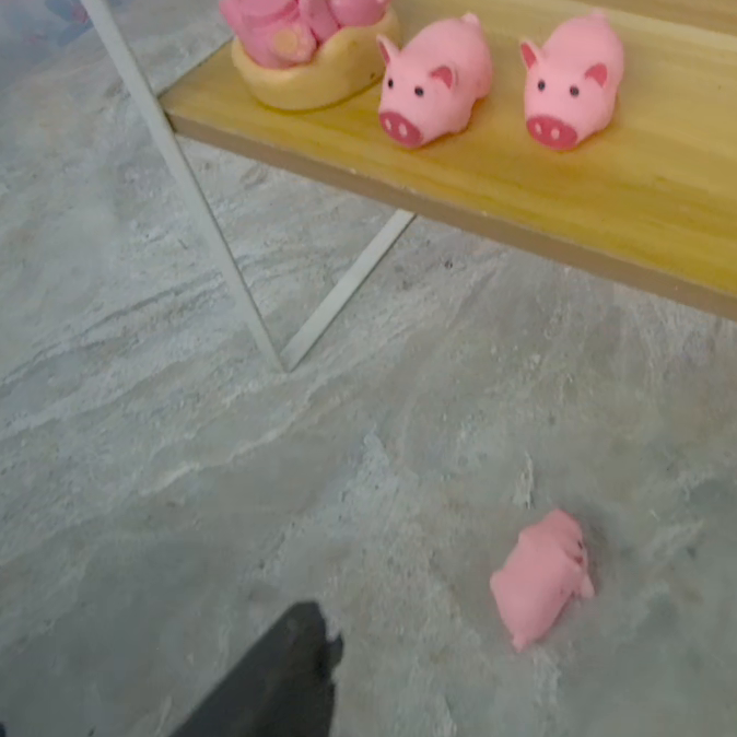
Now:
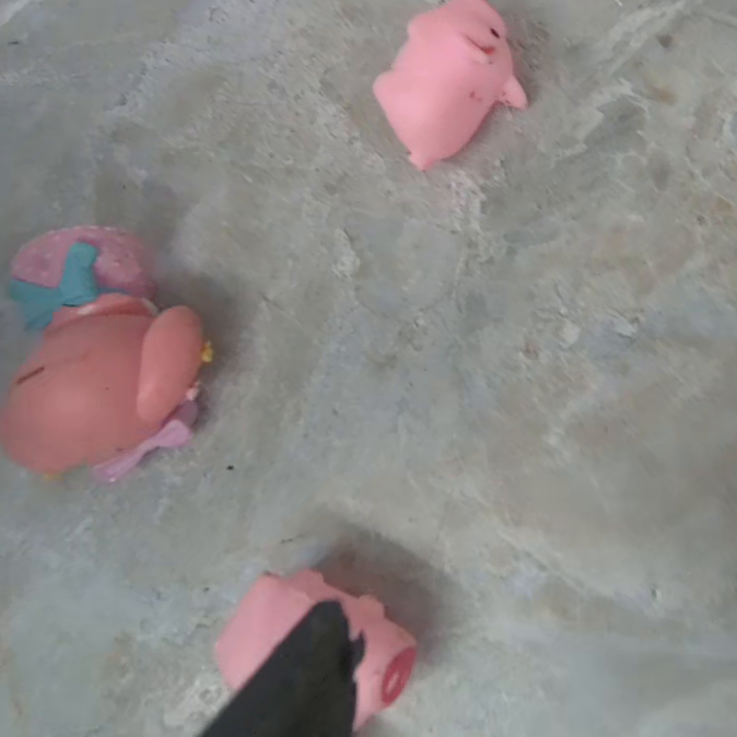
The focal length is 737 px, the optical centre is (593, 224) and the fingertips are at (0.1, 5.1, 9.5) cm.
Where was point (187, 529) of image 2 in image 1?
out of view
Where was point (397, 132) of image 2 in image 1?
[504, 620]
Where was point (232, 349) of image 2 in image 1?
out of view
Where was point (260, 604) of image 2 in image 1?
out of view
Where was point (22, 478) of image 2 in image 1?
out of view
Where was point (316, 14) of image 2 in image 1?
[428, 504]
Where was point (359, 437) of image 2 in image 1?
out of view
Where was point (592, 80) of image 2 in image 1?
[640, 579]
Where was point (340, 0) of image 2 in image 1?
[447, 494]
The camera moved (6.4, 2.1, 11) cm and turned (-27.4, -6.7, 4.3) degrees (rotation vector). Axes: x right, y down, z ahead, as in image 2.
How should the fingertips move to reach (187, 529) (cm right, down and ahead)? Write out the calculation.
In image 1: out of view, so can't triangulate
Estimated depth: about 21.1 cm
Right of the camera: about -11.6 cm
Down from the camera: about 8.1 cm
Offset = (right, down, depth) - fingertips = (-11.6, 8.1, 21.1) - (0.1, 5.1, 9.5) = (-11.7, 3.0, 11.6) cm
Between the fingers? no
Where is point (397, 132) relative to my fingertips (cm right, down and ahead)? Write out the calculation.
In image 1: (504, 620)
Lens distortion: small
Corrected for the turn = (504, 620) rotated by (27.4, 6.7, -4.3) degrees = (611, 236)
Disparity in x = 611 - 397 = 214 px
Pixels from centre = 611 - 593 = 18 px
Depth = (focal length * move right - pixels from centre * move ahead) / disparity = (737 * 6.4 - 18 * 11) / 214 = (4716.8 - 198) / 214 = 4518.8 / 214 = 21.1 cm
Right of the camera = (x - centre x) * depth / focal length = (397 - 593) * 21.1 / 737 = -5.6 cm
Down from the camera = (y - centre y) * depth / focal length = (132 - 224) * 21.1 / 737 = -2.6 cm
Offset = (right, down, depth) - fingertips = (-5.6, -2.6, 21.1) - (0.1, 5.1, 9.5) = (-5.7, -7.7, 11.6) cm
Between the fingers? no
